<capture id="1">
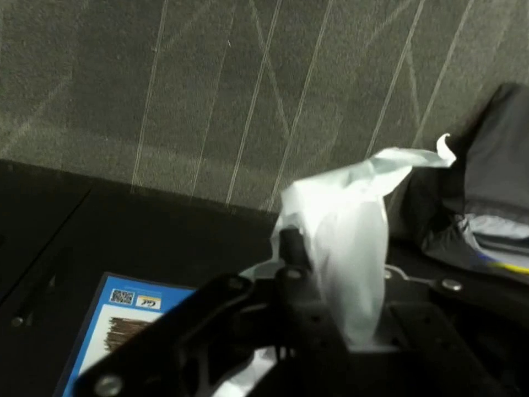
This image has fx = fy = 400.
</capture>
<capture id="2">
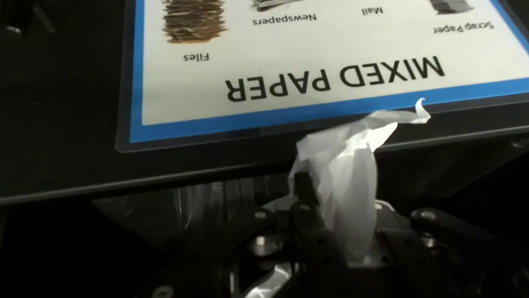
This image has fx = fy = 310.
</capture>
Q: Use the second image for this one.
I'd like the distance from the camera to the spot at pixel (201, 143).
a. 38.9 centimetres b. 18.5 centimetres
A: b.
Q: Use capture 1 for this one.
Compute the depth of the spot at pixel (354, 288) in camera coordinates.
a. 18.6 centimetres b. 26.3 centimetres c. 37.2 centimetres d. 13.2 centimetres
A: d.
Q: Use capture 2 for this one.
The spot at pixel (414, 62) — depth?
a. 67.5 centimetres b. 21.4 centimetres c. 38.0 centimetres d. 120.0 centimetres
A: b.
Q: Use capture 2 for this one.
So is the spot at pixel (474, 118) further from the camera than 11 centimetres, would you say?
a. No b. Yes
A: b.
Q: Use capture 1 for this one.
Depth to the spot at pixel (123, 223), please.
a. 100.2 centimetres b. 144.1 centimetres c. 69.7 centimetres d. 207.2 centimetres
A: c.
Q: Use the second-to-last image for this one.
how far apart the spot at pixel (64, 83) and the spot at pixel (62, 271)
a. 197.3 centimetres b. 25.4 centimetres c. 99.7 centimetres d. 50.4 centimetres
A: d.
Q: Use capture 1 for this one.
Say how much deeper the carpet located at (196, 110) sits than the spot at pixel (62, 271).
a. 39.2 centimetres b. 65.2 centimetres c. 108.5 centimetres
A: a.
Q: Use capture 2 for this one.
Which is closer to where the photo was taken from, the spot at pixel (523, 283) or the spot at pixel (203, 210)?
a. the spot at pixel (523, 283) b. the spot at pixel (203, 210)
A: a.
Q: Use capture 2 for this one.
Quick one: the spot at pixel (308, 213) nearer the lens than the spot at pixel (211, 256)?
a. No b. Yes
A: a.
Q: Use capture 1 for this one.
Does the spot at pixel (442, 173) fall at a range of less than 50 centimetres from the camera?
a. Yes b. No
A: b.
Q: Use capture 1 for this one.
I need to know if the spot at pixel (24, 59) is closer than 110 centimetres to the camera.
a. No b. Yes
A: b.
